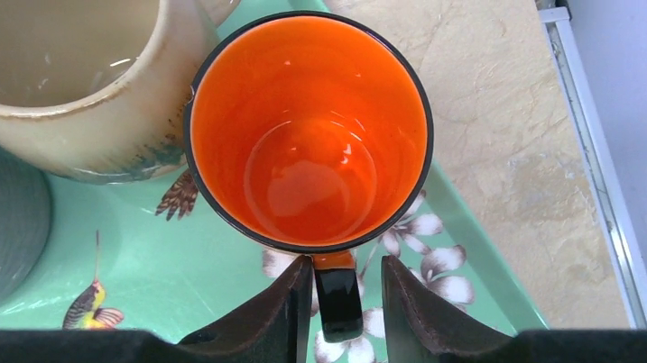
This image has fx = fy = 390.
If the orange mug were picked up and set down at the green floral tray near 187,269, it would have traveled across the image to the left.
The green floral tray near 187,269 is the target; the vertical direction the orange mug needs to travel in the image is down.
